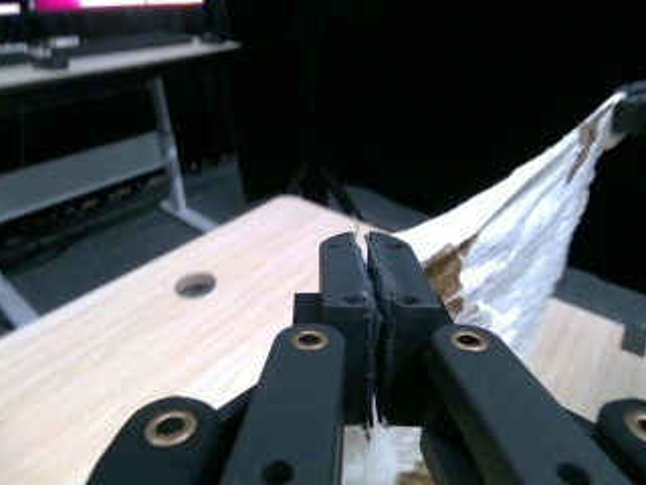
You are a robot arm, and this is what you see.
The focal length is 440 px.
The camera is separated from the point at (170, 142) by 185 cm.
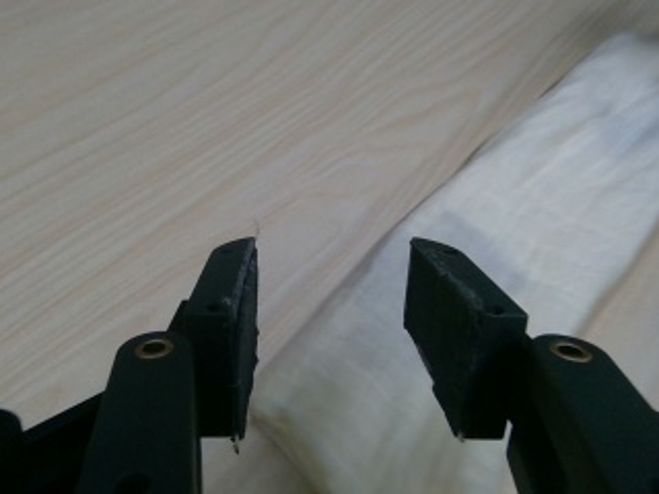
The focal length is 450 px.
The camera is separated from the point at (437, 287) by 9 cm.
